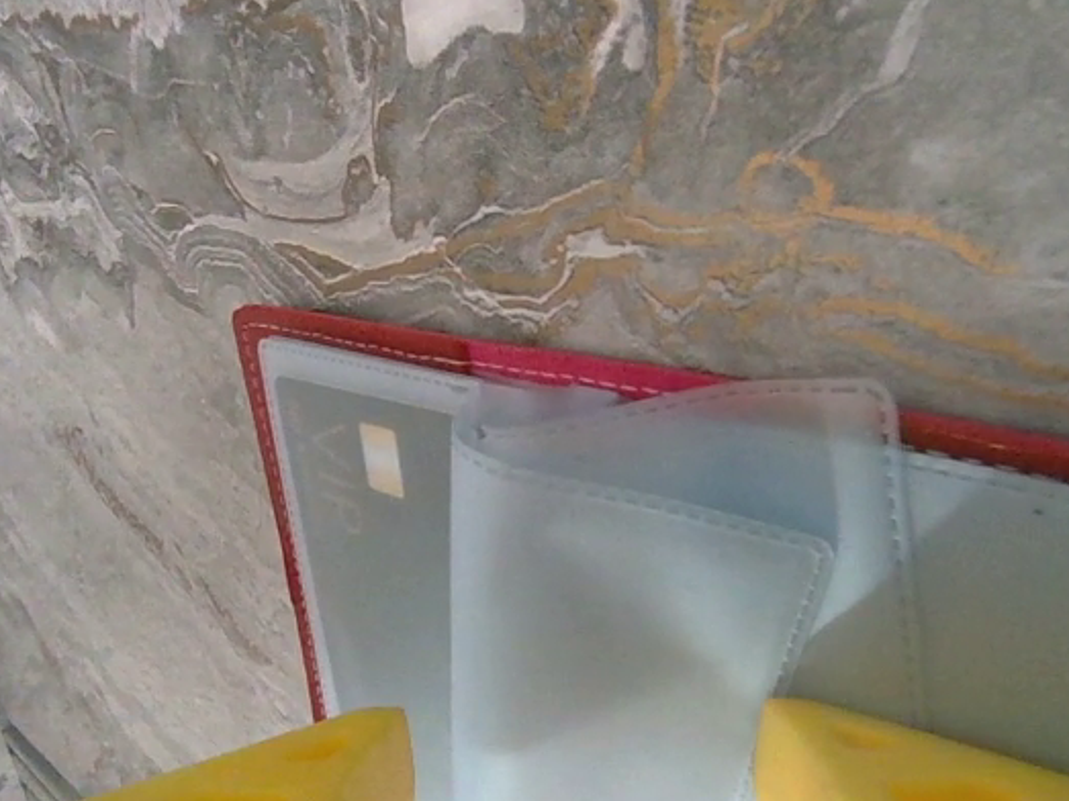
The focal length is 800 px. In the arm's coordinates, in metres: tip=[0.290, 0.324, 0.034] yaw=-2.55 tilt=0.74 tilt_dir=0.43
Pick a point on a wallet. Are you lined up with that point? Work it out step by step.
Wallet: at (573, 558)
Going straight down, the gripper lands at: (656, 687)
Gap right in the image ≈ -0.011 m
Gap up in the image ≈ 0.016 m
Image right, in the arm's axes = (cos(yaw), sin(yaw)) = (cos(-2.55), sin(-2.55)) = (-0.830, -0.558)
Image up, in the arm's axes = (-sin(yaw), cos(yaw)) = (0.558, -0.830)
Move = gap right × image right + gap up × image up = -0.011 × (-0.830, -0.558) + 0.016 × (0.558, -0.830) = (0.018, -0.007) m
Goal = tip + move = (0.290, 0.324) + (0.018, -0.007) = (0.308, 0.317) m
Length of the move = √(0.018² + (-0.007)²) = 0.019 m
Lined up (within 0.02 m)? 0.019 < 0.02, so yes
